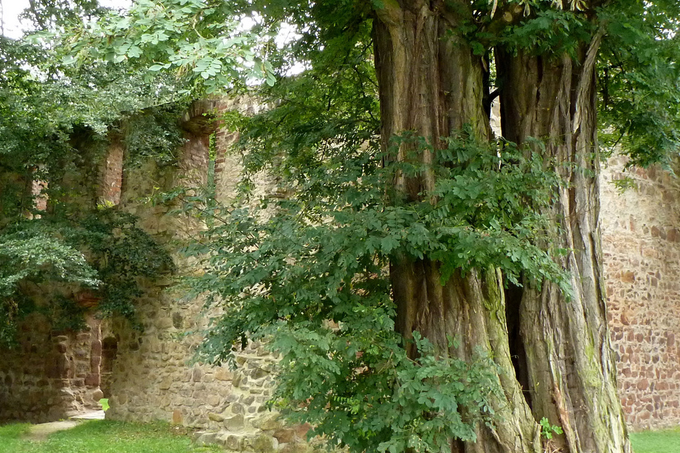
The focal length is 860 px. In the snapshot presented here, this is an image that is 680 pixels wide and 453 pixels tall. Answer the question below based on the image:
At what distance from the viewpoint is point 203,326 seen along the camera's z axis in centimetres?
1164

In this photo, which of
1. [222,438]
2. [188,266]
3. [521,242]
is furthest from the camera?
[188,266]

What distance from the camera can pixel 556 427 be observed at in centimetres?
551

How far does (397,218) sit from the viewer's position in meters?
5.24

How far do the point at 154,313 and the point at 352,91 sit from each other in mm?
6851

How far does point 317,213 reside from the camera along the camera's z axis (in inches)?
237

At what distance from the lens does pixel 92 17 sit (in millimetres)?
11148

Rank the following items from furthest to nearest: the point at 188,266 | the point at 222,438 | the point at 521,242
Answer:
1. the point at 188,266
2. the point at 222,438
3. the point at 521,242

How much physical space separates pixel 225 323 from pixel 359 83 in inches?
102

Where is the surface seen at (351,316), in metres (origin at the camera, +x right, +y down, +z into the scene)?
(0.07, 0.56, 5.42)

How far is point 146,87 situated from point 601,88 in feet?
22.5

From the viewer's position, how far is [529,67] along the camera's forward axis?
6.04m

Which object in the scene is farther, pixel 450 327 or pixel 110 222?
pixel 110 222

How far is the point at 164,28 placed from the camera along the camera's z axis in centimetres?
440

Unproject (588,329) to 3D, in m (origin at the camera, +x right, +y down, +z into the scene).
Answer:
(1.67, 0.69, 5.81)

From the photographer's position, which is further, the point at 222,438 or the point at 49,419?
the point at 49,419

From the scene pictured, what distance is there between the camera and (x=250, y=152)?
27.7ft

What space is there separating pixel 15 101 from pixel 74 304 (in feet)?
10.9

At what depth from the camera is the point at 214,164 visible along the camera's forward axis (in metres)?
12.5

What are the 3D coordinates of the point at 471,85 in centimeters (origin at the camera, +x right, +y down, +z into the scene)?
(91, -98, 592)

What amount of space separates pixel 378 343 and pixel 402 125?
152 centimetres

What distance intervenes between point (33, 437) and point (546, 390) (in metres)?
9.07

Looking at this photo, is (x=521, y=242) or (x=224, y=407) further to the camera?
(x=224, y=407)
